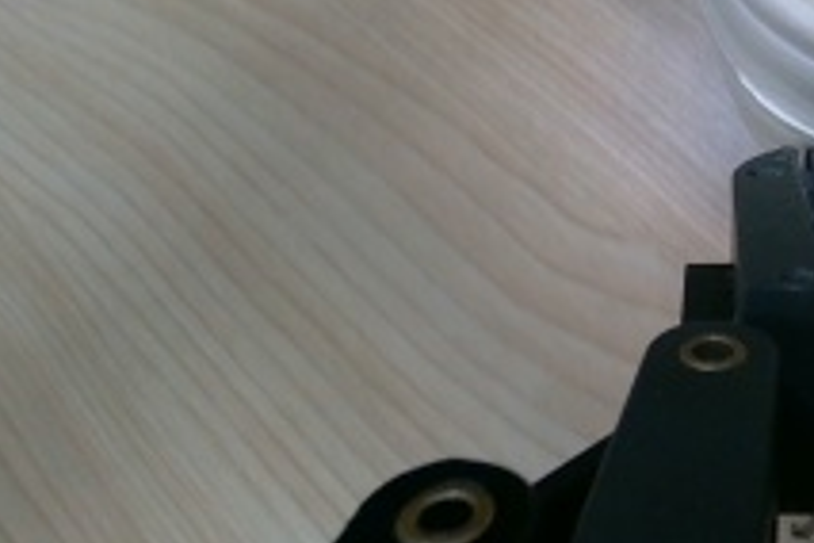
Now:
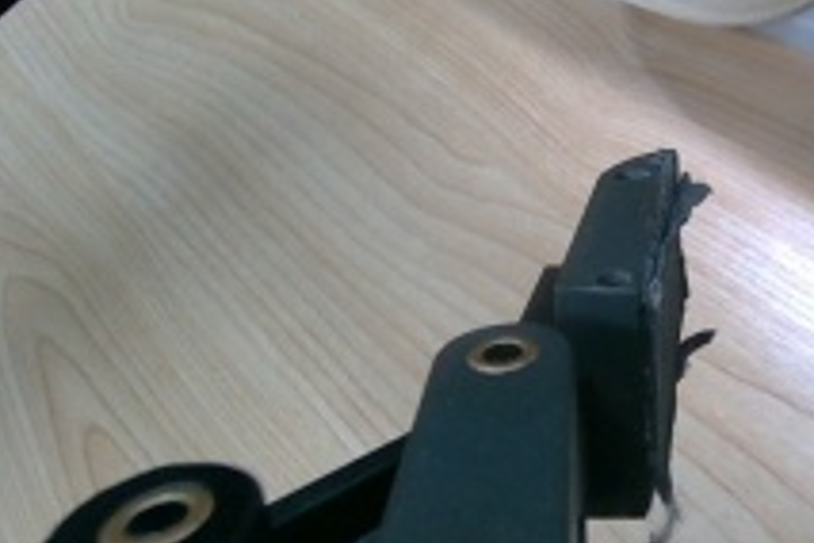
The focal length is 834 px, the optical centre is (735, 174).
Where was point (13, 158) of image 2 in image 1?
out of view
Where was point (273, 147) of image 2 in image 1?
[268, 177]
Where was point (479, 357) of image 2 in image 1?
on the gripper
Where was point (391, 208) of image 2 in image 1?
[474, 300]
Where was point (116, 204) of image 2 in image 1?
[33, 251]
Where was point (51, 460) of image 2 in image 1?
out of view
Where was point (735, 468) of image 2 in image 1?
out of view
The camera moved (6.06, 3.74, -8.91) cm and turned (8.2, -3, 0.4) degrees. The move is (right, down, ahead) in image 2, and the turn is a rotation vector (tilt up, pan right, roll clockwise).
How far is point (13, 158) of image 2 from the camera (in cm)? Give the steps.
In image 1: out of view, so can't triangulate
Depth by eye ~ 32.5 cm
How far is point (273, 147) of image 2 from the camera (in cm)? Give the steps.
In image 1: (268, 177)
Lens distortion: small
Corrected for the turn = (268, 177) rotated by (-8.2, 3, -0.4) degrees = (320, 299)
Disparity in y = 299 - 147 = 152 px
Pixels from centre = 299 - 174 = 125 px
Depth = (focal length * move down - pixels from centre * move ahead) / disparity = (834 * 3.74 - 125 * (-8.91)) / 152 = (3119.16 - (-1113.75)) / 152 = 4232.91 / 152 = 27.8 cm
